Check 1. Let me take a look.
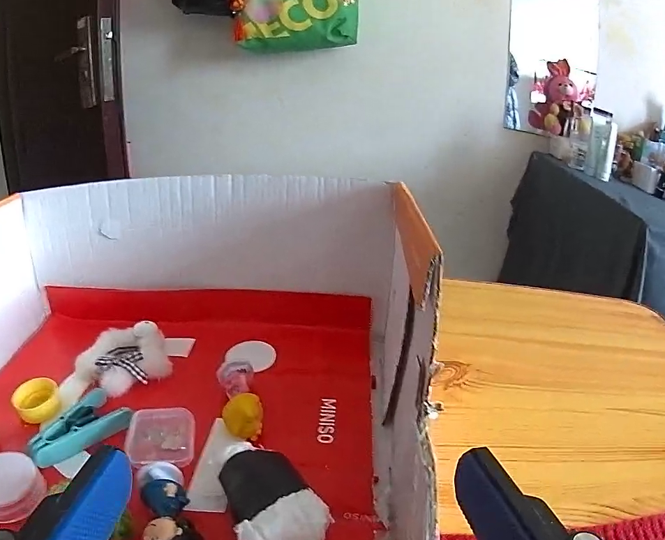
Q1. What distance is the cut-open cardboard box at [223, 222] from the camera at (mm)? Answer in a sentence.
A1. It's 276 mm away.

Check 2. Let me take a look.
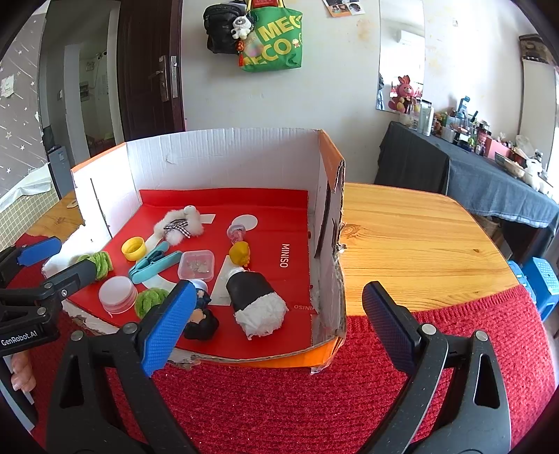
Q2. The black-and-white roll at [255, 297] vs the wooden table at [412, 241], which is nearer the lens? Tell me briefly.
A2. Going with the black-and-white roll.

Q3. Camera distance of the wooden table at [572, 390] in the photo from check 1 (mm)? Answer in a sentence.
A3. That's 260 mm.

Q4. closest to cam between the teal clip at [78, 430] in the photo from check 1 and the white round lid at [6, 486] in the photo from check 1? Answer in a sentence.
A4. The white round lid sits closer.

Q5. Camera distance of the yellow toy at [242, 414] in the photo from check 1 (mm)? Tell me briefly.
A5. Somewhere near 198 mm.

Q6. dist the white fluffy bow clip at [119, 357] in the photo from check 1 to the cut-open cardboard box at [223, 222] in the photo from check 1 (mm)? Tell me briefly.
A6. 110 mm

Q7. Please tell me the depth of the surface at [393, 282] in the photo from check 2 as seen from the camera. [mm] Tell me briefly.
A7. Looks like 190 mm.

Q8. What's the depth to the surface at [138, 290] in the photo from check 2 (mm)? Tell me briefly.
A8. Approximately 166 mm.

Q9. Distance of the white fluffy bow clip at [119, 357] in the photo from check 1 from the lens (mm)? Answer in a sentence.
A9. That's 232 mm.

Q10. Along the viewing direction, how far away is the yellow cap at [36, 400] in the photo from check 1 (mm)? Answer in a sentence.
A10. The depth is 203 mm.

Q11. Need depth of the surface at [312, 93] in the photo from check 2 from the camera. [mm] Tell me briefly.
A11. Depth: 1061 mm.

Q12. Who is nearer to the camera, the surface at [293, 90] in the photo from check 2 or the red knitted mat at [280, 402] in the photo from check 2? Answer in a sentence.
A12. That would be the red knitted mat at [280, 402] in the photo from check 2.

